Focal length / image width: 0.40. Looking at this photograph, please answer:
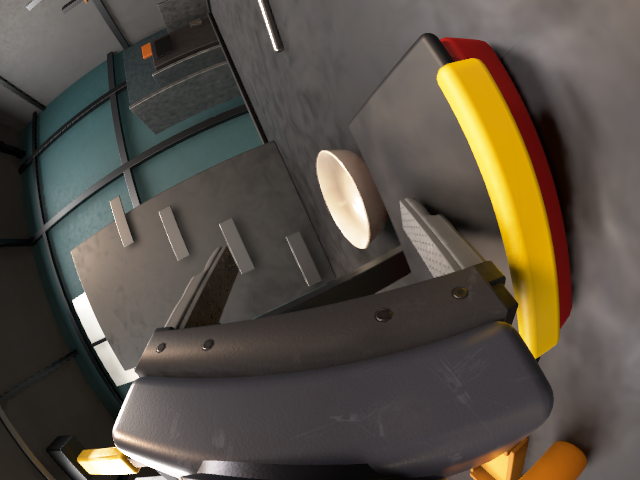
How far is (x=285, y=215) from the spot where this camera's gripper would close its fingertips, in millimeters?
675

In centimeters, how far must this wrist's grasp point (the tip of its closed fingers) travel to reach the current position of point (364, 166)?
14.0

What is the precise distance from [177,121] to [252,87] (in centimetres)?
276.8

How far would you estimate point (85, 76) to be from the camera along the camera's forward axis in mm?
2715

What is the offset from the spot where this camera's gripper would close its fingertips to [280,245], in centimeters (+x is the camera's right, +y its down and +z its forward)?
(-12.4, 2.0, 65.9)

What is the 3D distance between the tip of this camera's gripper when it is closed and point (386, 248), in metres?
0.239

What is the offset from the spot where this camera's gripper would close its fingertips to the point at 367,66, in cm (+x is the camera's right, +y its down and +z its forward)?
(5.0, -16.7, 4.9)

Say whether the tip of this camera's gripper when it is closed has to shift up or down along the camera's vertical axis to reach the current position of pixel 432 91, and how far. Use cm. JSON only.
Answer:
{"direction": "up", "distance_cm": 6.5}

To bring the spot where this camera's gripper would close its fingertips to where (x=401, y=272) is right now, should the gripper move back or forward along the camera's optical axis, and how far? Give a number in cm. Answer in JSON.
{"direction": "forward", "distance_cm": 7.4}

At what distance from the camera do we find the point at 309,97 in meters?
0.373

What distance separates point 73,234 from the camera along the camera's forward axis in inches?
111.07

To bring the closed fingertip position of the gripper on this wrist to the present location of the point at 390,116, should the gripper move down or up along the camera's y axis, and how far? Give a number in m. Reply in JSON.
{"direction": "up", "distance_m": 0.069}

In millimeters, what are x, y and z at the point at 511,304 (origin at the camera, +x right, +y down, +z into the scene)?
(59, 20, 61)

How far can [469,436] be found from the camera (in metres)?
0.028

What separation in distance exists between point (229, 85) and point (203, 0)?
1.631 m

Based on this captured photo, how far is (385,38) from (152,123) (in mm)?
3387

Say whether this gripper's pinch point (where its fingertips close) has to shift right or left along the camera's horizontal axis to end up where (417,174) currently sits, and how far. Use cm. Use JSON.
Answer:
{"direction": "right", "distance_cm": 6.0}

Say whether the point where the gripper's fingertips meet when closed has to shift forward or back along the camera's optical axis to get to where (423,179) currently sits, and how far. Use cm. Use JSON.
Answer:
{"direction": "back", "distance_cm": 2.4}

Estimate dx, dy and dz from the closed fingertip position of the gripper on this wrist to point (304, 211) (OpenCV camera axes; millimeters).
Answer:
(-47, -92, 674)

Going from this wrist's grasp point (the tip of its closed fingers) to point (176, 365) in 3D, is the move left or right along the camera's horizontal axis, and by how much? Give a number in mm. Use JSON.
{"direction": "left", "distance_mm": 38}
